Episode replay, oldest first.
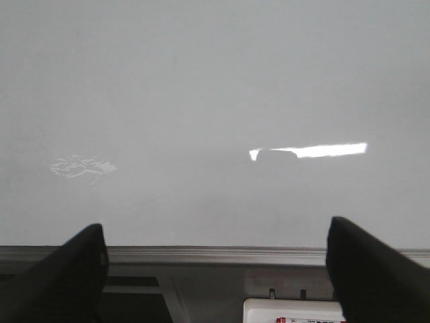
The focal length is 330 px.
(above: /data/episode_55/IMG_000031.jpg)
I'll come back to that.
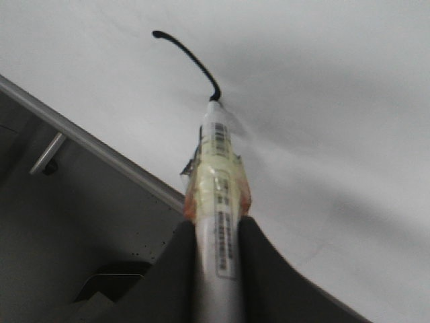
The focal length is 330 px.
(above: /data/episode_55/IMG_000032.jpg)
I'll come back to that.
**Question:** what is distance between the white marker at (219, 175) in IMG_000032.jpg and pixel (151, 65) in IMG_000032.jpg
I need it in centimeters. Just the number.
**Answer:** 9.3

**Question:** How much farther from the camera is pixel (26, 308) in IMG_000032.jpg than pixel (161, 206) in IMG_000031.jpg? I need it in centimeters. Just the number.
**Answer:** 75.5

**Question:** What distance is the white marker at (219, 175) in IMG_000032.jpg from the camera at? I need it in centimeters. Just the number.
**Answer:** 11.8

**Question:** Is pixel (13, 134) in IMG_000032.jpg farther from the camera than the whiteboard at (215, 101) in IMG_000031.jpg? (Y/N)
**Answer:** Y

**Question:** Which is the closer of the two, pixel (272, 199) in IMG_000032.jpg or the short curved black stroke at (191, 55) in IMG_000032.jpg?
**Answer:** short curved black stroke at (191, 55) in IMG_000032.jpg

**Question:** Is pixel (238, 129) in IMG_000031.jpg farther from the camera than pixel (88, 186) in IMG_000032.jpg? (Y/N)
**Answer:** N

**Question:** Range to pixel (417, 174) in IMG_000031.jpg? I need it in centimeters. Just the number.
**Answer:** 31.3

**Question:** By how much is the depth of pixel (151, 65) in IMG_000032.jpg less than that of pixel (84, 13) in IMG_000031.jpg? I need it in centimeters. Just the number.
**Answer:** 19.0

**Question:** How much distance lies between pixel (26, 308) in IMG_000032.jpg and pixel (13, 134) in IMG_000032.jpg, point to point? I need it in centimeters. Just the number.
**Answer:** 58.8

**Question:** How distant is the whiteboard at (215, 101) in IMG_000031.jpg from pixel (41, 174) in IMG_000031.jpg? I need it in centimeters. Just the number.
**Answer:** 22.2

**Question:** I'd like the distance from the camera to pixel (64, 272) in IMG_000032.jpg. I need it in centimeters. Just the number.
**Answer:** 112.6

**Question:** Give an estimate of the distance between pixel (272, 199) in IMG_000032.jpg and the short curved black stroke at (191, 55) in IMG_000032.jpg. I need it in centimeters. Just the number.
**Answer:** 9.4

